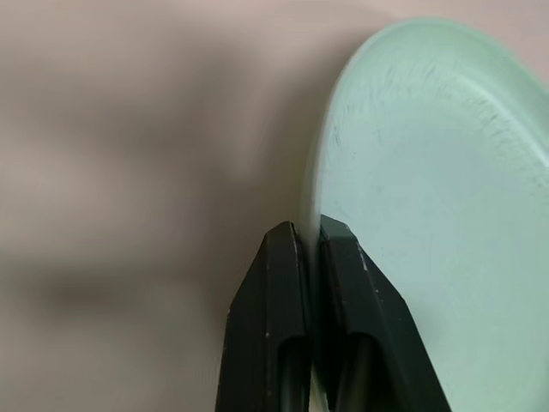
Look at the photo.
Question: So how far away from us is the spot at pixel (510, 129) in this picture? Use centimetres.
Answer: Roughly 18 cm.

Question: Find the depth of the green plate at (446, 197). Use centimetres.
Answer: 14 cm.

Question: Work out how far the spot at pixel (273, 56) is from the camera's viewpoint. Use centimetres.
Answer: About 14 cm from the camera.

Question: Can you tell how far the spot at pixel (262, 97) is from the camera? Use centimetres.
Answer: The depth is 13 cm.

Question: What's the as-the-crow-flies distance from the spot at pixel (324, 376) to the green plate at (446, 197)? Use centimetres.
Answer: Roughly 11 cm in a straight line.

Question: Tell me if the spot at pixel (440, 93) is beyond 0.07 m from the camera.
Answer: yes

